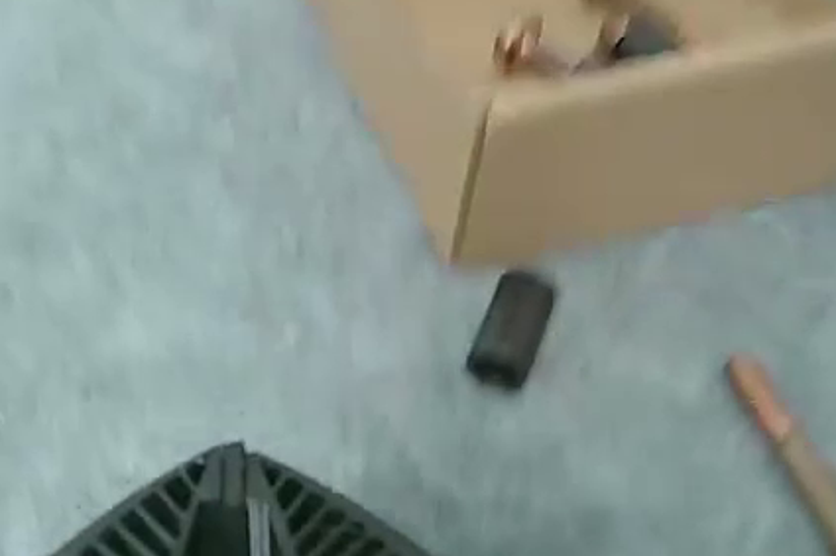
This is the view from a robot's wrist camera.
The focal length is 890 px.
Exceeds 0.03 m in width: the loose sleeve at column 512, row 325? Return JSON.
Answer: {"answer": false}
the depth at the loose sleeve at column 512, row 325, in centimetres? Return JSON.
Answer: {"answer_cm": 25.8}
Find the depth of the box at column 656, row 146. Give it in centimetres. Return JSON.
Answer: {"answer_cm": 26.2}
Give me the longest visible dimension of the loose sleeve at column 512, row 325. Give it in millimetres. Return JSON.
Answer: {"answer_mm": 37}
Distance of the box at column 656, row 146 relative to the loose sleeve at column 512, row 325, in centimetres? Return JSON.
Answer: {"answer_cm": 6.8}
